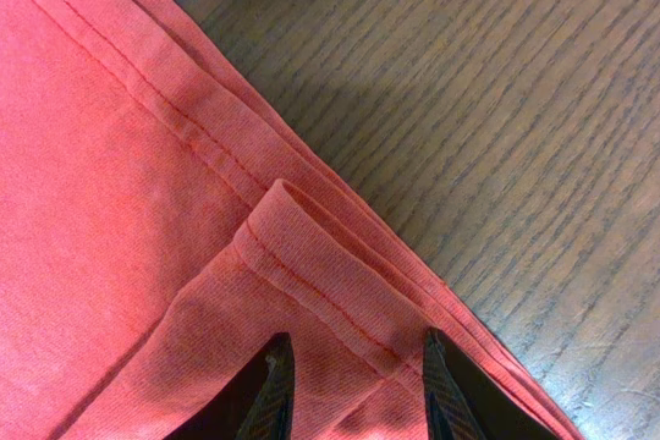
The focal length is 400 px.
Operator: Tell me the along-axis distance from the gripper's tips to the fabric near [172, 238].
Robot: 2.4 centimeters
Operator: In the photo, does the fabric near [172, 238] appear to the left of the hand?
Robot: yes
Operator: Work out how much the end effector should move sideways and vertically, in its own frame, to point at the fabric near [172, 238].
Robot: left: 5.0 centimeters; up: 2.1 centimeters
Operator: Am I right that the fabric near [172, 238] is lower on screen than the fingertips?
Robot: no
